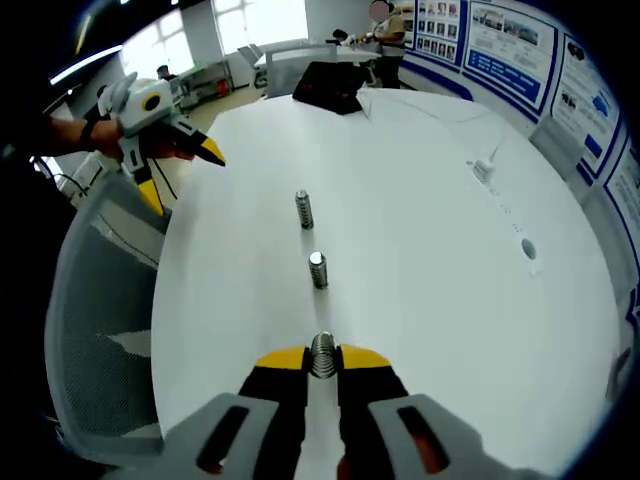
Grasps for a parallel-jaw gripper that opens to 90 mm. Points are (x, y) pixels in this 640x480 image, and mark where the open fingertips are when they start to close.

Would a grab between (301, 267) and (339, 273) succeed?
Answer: Yes

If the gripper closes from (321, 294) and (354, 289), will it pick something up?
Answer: No

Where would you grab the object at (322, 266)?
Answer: [[317, 248], [320, 301]]

